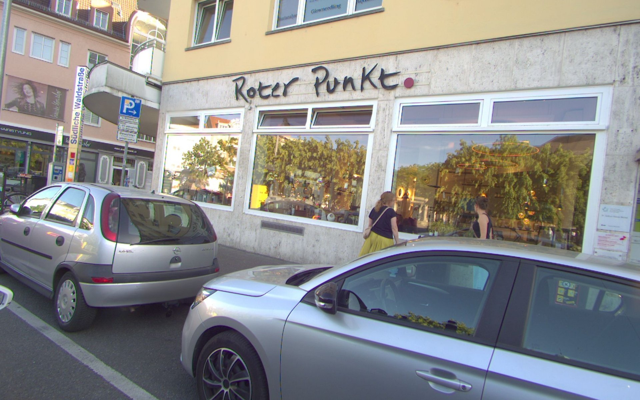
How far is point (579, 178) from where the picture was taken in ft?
23.9

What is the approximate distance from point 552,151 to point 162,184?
1267 cm

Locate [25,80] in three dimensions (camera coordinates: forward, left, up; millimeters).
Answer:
(21088, 19002, 7954)

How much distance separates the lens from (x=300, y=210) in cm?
1059

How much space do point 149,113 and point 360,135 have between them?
7951 mm

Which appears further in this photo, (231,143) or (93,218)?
(231,143)

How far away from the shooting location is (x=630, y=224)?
457 centimetres

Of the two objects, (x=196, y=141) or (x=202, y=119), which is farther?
(x=196, y=141)

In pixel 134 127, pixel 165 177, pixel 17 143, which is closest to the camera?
pixel 134 127

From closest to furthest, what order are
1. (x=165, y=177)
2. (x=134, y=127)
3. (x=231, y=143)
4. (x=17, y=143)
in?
(x=134, y=127) → (x=165, y=177) → (x=231, y=143) → (x=17, y=143)

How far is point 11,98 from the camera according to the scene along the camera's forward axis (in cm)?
2066

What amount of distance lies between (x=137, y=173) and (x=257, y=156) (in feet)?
69.7

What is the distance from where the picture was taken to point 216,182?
9082 mm

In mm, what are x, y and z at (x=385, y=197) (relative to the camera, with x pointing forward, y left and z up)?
(5707, -1119, 184)

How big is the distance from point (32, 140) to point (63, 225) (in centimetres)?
2467

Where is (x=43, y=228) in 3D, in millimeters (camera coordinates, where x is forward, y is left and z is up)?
(3611, 3054, -208)

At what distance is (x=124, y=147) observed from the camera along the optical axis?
971 inches

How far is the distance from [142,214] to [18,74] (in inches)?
1018

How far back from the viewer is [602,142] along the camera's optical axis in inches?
189

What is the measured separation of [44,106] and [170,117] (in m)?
18.5

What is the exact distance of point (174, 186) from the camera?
10.5 meters

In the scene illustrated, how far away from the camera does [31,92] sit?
21353 mm

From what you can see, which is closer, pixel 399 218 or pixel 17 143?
pixel 399 218
